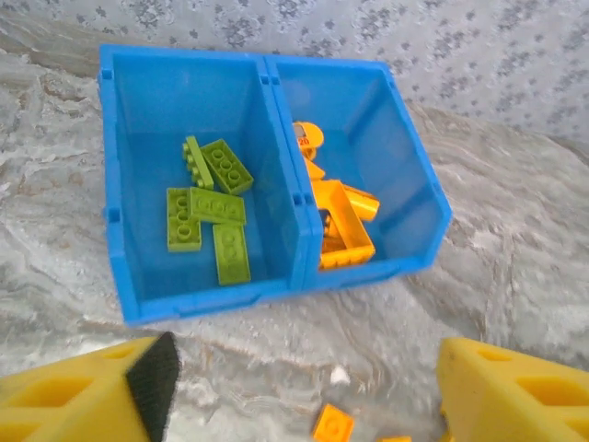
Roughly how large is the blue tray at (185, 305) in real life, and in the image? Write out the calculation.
Actual size ~ 30.2 cm
Edges: (106, 185), (432, 169)
Size in pixels = sqrt((432 - 106)**2 + (185 - 169)**2) = 326 px
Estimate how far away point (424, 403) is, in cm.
38.1
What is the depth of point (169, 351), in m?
0.090
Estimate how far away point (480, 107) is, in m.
0.621
